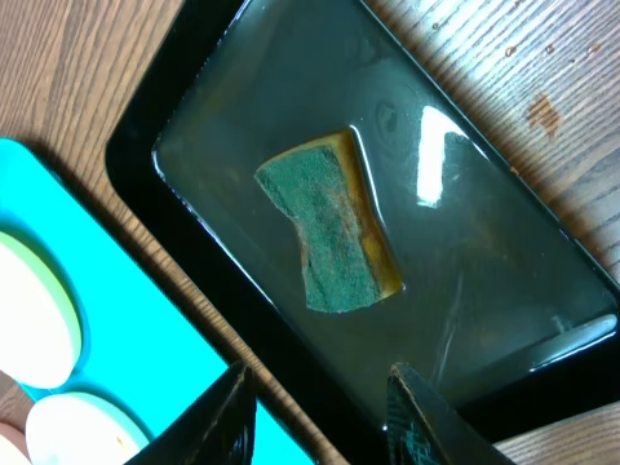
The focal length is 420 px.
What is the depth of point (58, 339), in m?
0.426
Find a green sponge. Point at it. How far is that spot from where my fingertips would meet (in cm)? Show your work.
Where the fingertips would meet: pixel (318, 384), depth ≈ 9.5 cm
Green sponge: pixel (330, 233), depth ≈ 22.8 cm
Forward = object depth − fingertip depth = 22.8 − 9.5 = 13.3 cm
Right of the fingertips ≈ 0.6 cm
Down from the fingertips ≈ -3.4 cm
Distance = √(forward² + right² + down²) = √(13.3² + 0.6² + (-3.4)²) = 13.7 cm
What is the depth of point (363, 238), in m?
0.225
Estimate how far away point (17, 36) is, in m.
0.320
